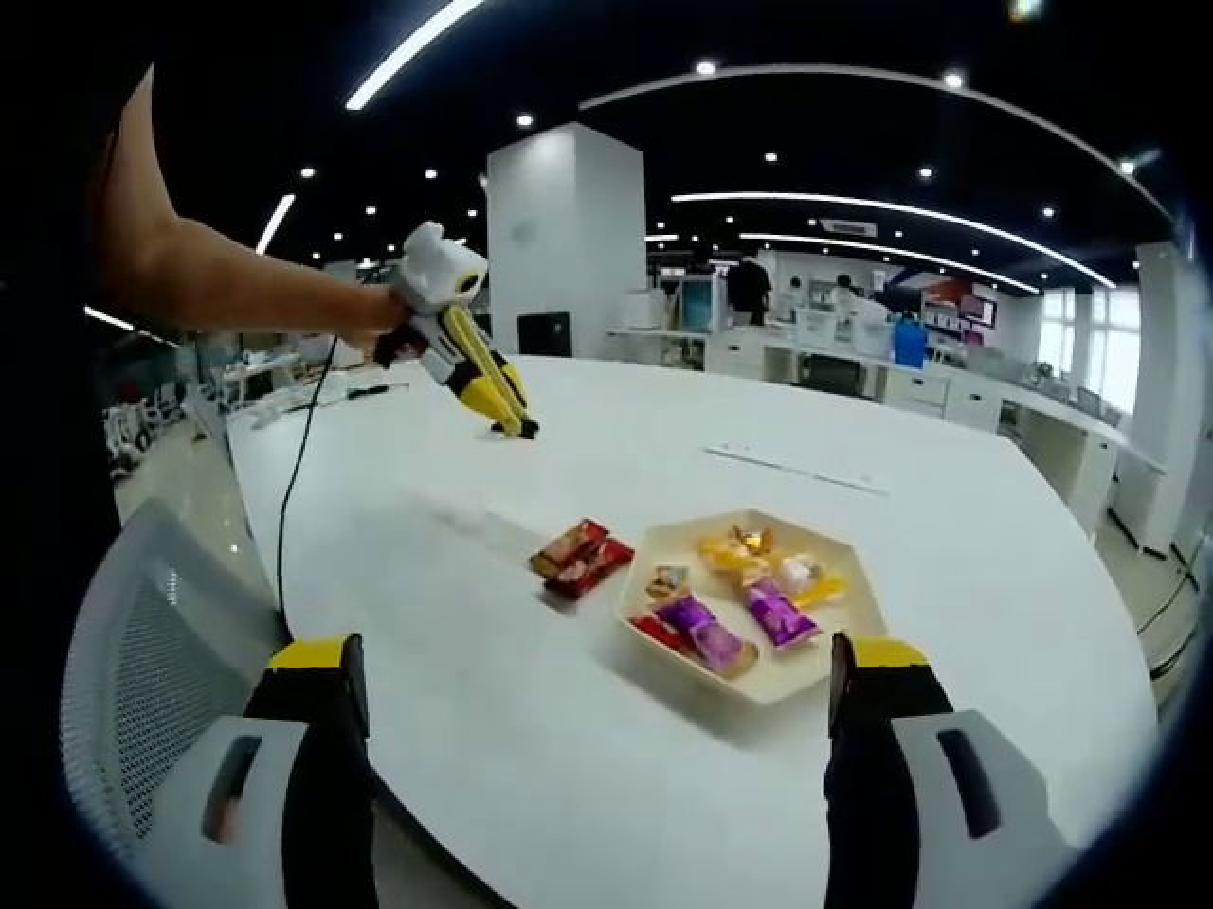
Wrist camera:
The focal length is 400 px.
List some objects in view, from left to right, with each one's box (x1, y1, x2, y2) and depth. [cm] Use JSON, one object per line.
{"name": "red snack packet", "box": [529, 519, 608, 579], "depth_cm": 38.1}
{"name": "red snack packet", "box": [544, 538, 635, 600], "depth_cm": 33.2}
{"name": "beige octagonal tray", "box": [616, 511, 885, 704], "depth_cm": 22.1}
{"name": "red snack packet", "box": [629, 615, 688, 653], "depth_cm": 25.7}
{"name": "purple candy packet", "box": [654, 591, 756, 676], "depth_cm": 23.3}
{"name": "yellow candy packet", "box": [697, 536, 766, 574], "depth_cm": 32.0}
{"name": "purple candy packet", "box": [745, 576, 821, 650], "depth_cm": 25.1}
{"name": "yellow candy packet", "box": [769, 553, 847, 612], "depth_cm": 28.6}
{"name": "blue water jug", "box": [893, 318, 927, 367], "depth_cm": 175.9}

